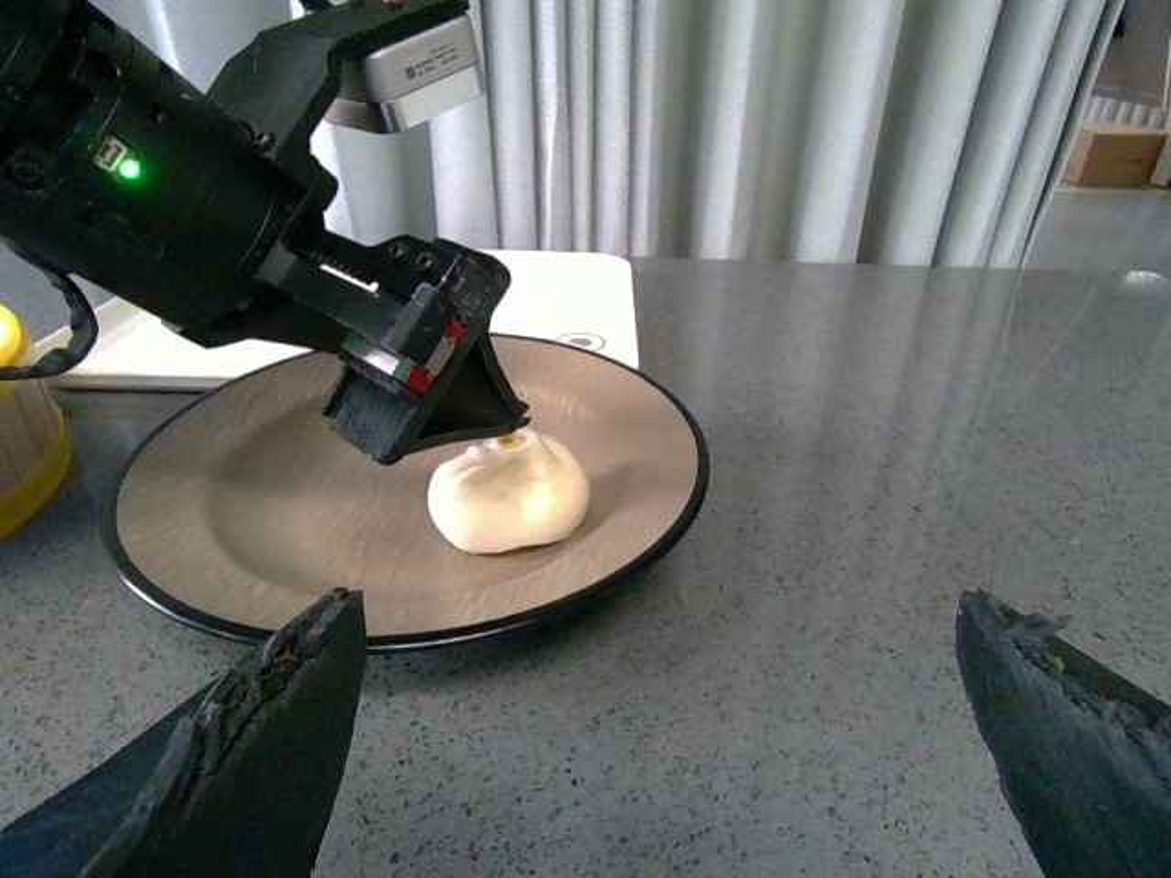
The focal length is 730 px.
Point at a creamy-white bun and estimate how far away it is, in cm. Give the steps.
Pixel: (515, 492)
Edges: (434, 520), (582, 471)
Span in the image = sqrt((582 - 434)^2 + (520 - 471)^2) = 156 px
Physical span ≈ 5.7 cm
Distance from the camera = focal length * physical span / span in the image = 730 * 5.7 / 156 = 26.7 cm
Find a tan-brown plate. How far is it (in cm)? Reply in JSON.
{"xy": [246, 511], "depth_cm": 28.0}
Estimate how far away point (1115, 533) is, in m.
0.328
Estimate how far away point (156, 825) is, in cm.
6.0
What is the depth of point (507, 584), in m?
0.229
